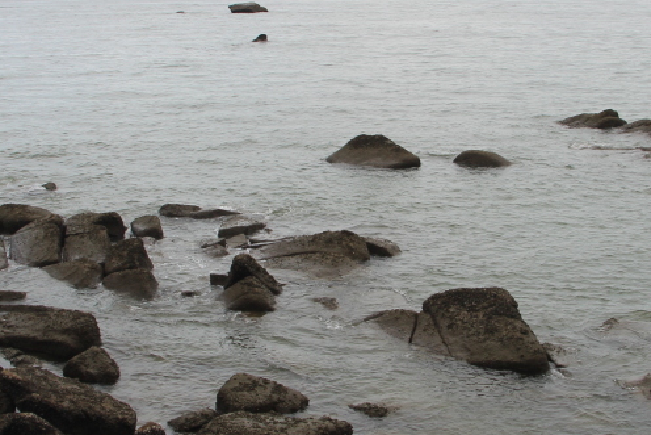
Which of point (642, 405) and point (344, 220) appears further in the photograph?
point (344, 220)

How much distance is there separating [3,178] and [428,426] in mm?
17964

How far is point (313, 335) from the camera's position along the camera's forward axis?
13.9 metres

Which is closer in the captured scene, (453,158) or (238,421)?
(238,421)

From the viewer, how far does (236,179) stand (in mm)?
24881

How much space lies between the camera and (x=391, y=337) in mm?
13578

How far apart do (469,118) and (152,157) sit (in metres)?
12.9

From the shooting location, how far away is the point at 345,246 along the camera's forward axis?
17125mm

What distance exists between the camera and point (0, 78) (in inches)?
1972

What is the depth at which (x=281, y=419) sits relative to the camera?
10503 mm

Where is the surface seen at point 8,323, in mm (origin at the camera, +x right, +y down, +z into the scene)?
(-4829, 1620, 13769)

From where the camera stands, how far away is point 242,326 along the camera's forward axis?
14.3 meters

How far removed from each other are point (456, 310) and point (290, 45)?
61.1 meters

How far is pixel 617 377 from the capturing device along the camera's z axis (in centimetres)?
1204

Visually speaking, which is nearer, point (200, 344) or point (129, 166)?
point (200, 344)

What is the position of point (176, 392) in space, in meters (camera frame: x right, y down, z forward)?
(-2.01, 2.36, 12.12)

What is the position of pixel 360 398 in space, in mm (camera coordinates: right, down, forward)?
(470, 2407, 11778)

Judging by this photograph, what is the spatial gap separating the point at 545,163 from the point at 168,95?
869 inches

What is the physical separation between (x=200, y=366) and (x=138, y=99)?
30.0m

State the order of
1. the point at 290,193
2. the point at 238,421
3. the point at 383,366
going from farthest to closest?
the point at 290,193, the point at 383,366, the point at 238,421

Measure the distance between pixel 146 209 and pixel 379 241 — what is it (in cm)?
673

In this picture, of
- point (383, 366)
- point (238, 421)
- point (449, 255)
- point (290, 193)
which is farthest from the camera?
point (290, 193)

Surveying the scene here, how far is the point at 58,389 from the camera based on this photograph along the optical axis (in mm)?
10949
